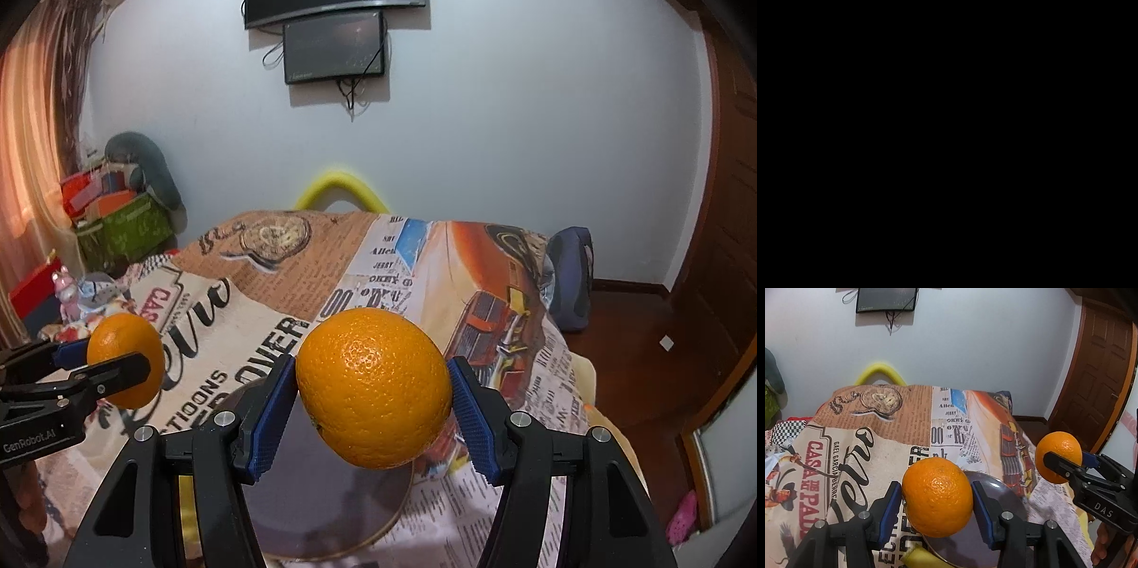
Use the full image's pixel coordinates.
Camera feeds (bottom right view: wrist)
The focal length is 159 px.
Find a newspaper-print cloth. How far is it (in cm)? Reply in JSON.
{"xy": [864, 453], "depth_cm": 28.9}
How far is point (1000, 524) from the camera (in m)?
0.07
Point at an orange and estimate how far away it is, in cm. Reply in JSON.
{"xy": [937, 497], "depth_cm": 9.4}
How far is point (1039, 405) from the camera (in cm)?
172.9
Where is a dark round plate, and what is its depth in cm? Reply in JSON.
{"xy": [970, 548], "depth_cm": 19.6}
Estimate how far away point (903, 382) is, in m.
1.17
